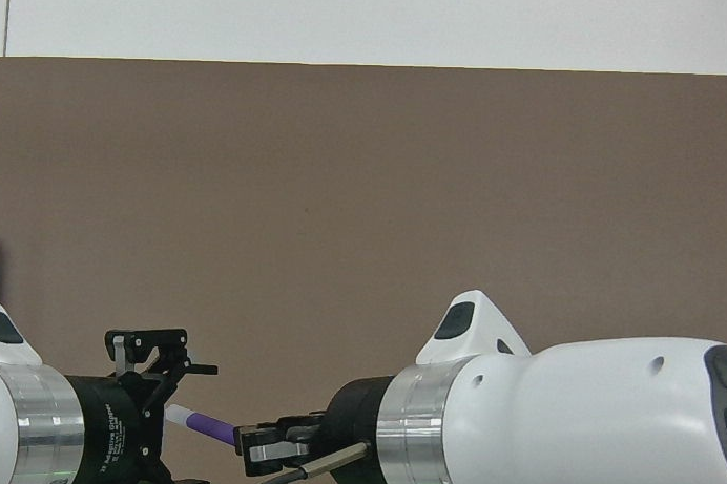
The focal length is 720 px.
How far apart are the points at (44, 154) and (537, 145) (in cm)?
63.1
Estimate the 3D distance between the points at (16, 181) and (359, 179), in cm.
43.1
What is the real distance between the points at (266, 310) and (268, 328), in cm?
2.2
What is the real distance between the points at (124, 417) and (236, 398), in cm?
40.5
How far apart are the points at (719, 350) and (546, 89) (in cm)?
73.6
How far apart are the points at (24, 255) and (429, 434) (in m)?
0.69
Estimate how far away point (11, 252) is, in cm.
89.0
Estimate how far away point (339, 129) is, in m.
0.93
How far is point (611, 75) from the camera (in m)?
0.93
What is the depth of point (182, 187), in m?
0.92
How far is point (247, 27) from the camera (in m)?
0.94
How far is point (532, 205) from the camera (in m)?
0.92
